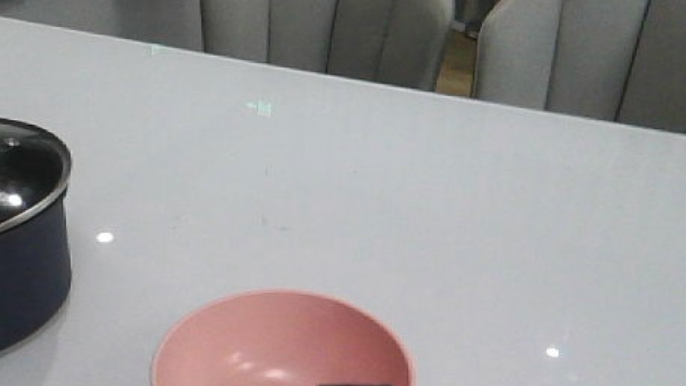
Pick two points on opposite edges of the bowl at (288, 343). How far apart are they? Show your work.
Actual size: about 13.3 cm
Edges: (151, 370), (409, 360)
Size in the image = sqrt((409 - 151)^2 + (370 - 360)^2) = 258 px
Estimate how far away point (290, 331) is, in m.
0.439
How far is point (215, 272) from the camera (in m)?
0.554
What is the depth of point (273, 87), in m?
0.906
